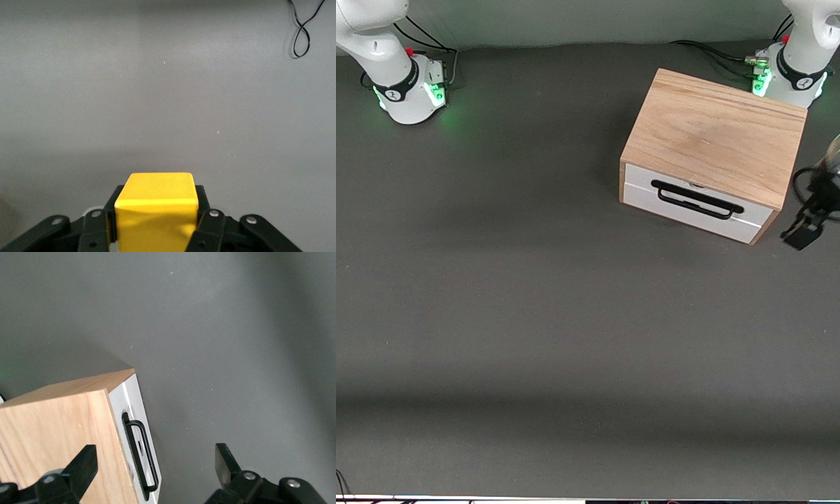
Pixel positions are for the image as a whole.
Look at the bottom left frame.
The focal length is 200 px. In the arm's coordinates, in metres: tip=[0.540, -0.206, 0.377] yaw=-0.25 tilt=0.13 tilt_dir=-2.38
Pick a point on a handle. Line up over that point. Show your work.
Handle: pixel (149, 454)
Spot straight below the gripper: (176, 375)
Offset right in the picture ≈ -0.054 m
Offset up in the picture ≈ -0.150 m
Picture right, in the arm's axes = (cos(yaw), sin(yaw)) = (cos(-0.25), sin(-0.25)) = (0.969, -0.247)
Picture up, in the arm's axes = (-sin(yaw), cos(yaw)) = (0.247, 0.969)
Move = offset right * picture right + offset up * picture up = -0.054 * (0.969, -0.247) + (-0.150) * (0.247, 0.969) = (-0.089, -0.132) m
Goal = tip + move = (0.540, -0.206) + (-0.089, -0.132) = (0.451, -0.338) m
Length of the move = sqrt((-0.089)^2 + (-0.132)^2) = 0.159 m
Lined up before moving (within 0.02 m)? 0.159 >= 0.02, so no
